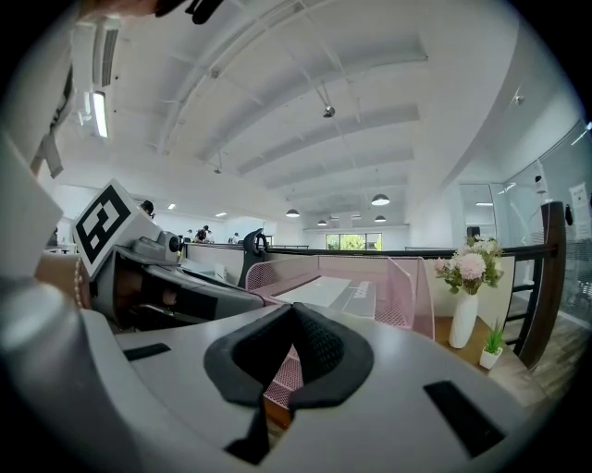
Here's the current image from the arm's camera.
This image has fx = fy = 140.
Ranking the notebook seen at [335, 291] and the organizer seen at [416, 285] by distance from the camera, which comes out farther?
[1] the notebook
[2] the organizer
2
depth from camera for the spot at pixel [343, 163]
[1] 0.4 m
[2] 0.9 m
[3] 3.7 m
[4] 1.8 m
3
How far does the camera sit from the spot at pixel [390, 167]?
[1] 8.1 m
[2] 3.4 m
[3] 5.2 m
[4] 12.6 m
2
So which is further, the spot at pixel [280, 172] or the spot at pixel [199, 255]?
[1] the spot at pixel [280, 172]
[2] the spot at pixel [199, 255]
1
